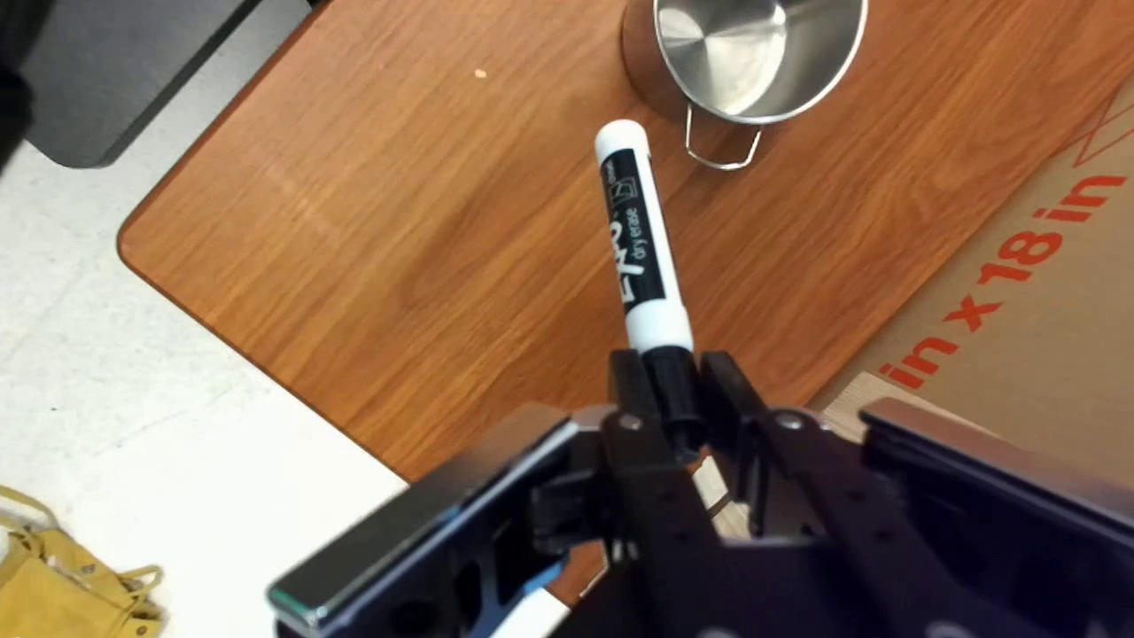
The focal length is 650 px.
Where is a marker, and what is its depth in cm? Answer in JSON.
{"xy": [651, 304], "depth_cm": 17.6}
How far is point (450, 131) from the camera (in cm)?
32.3
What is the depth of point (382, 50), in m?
0.311
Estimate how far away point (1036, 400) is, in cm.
29.8
